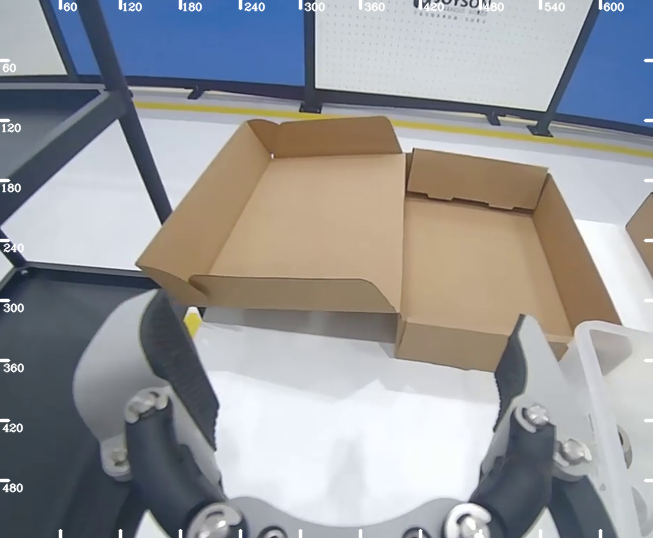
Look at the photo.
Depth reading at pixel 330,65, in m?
2.0

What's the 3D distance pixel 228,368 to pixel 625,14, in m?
2.5

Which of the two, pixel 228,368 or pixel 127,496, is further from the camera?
pixel 228,368

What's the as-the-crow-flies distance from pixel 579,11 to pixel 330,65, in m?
1.3

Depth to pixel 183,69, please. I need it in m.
2.0

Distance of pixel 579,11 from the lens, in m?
1.7

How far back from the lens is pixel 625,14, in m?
1.7

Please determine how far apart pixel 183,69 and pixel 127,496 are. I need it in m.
2.4

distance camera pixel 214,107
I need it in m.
2.1

